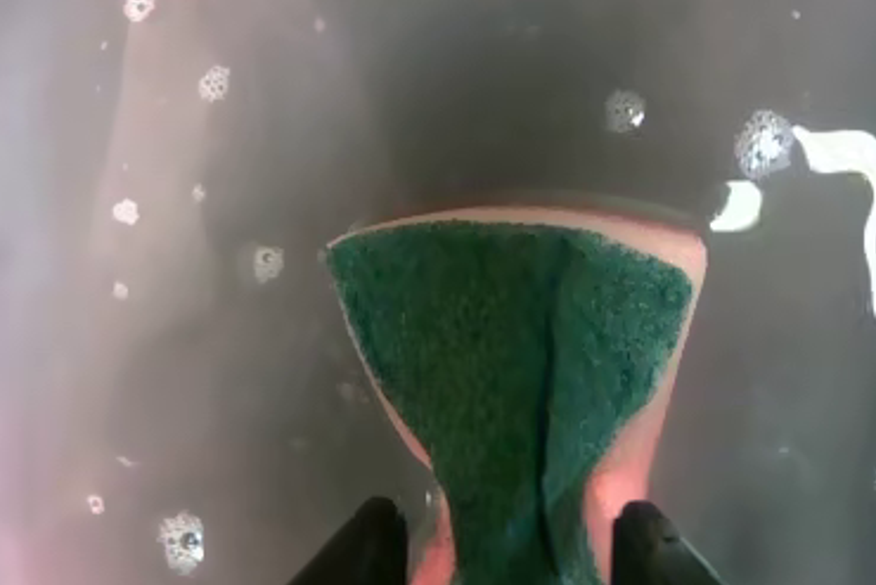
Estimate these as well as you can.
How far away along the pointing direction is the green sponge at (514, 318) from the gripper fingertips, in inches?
0.4 inches
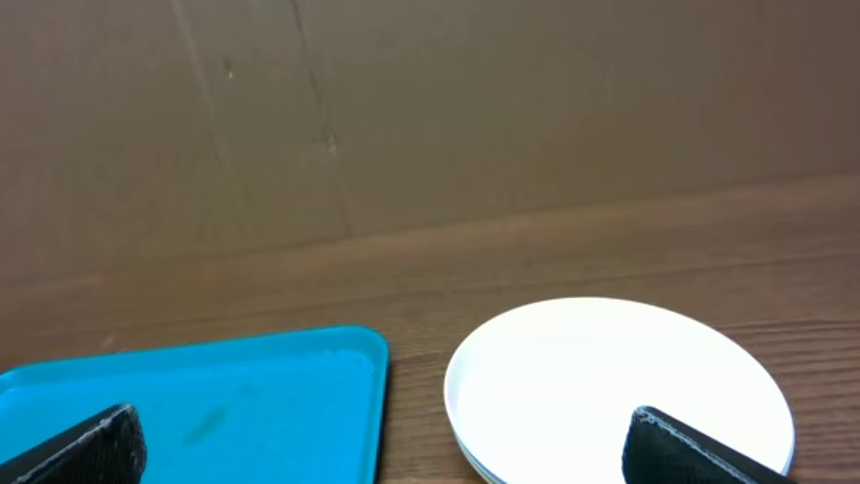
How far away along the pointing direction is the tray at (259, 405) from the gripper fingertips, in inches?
9.1 inches
